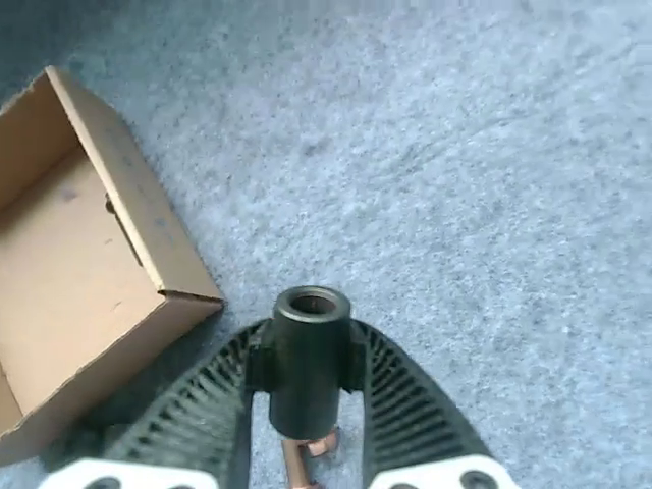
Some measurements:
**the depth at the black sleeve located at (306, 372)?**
113mm

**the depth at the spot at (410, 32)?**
247mm

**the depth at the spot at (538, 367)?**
202mm

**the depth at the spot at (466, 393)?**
209mm

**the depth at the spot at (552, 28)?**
226mm

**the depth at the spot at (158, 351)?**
250mm

